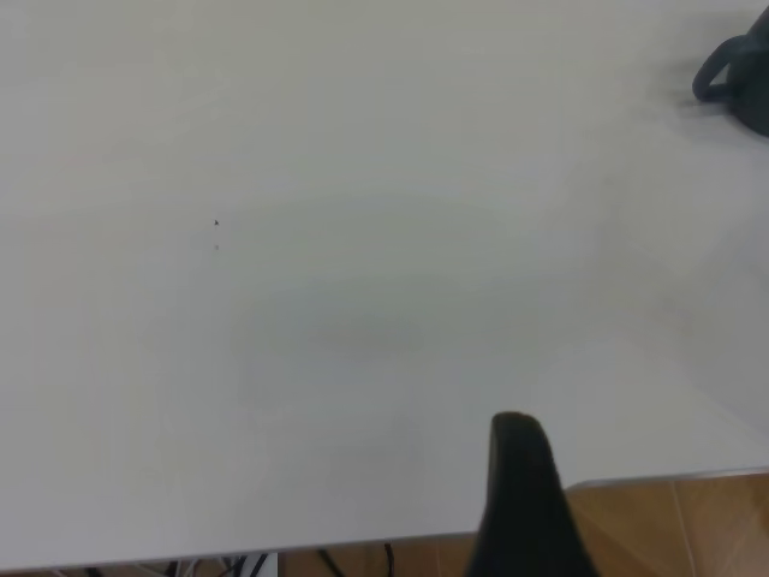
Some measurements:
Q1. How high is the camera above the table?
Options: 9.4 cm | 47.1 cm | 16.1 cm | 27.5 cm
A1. 47.1 cm

